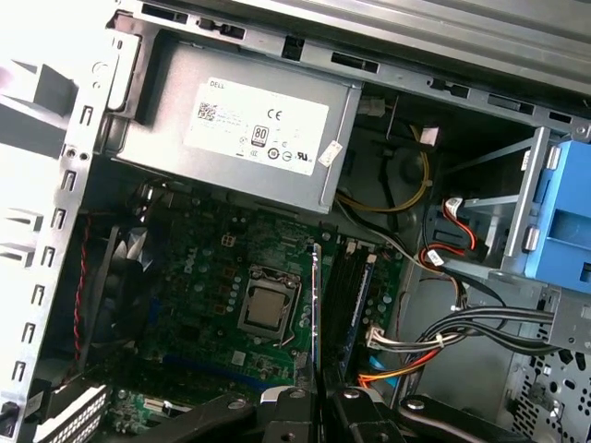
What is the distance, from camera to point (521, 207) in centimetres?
20.8

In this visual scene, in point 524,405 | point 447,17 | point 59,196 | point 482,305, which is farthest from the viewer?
point 524,405

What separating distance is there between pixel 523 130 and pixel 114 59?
0.244 metres

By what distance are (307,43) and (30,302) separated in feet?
0.694

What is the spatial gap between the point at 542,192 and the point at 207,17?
0.714 feet

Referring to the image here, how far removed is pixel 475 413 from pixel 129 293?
35.9cm

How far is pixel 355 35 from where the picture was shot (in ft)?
0.649

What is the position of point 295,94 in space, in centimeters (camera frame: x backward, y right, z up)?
(-21.5, 0.0, 7.8)

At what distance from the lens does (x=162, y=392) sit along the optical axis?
29.3cm

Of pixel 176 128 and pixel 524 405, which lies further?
pixel 524 405

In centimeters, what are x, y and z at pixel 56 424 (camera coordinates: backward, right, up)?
(-26.9, -17.6, -14.7)

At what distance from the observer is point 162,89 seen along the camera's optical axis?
21.6 cm

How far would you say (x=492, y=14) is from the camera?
0.179 m

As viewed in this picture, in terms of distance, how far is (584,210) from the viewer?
202 millimetres

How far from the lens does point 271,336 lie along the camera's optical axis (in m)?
0.352

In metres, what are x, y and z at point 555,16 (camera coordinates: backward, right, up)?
(-0.182, 0.131, 0.106)

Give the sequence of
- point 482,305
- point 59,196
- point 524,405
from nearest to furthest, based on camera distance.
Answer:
1. point 59,196
2. point 482,305
3. point 524,405

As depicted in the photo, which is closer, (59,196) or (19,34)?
(59,196)

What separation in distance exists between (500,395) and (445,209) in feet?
0.722

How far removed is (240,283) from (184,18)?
230 mm

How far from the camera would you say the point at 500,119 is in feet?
0.693

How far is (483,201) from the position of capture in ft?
0.877
